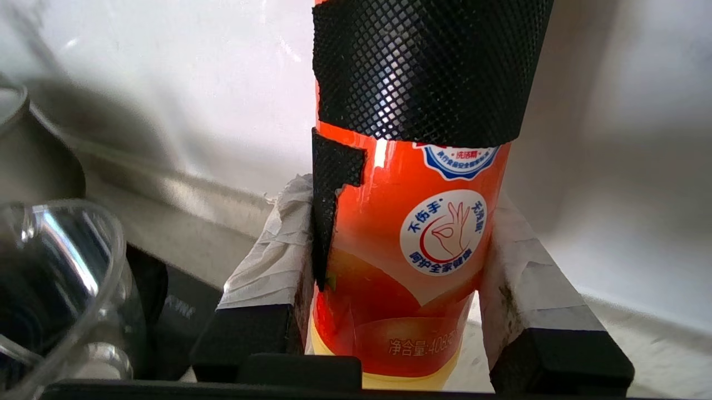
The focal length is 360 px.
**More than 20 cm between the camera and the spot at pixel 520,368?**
no

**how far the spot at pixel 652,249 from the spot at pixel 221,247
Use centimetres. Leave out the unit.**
30.6

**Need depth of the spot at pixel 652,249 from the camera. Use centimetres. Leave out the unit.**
16.3

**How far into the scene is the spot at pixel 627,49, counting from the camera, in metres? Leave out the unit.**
0.124

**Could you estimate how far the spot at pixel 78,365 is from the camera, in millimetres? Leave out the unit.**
201

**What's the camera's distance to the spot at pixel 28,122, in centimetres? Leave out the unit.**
28.8

